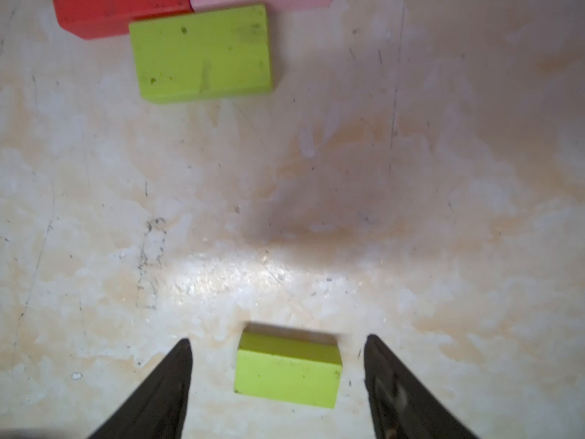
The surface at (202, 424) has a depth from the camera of 169 millimetres.
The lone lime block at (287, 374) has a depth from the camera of 140 millimetres.
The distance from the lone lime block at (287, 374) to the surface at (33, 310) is 168 millimetres.
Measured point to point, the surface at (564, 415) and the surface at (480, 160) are 161 millimetres apart.
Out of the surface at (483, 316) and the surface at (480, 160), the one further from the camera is the surface at (483, 316).
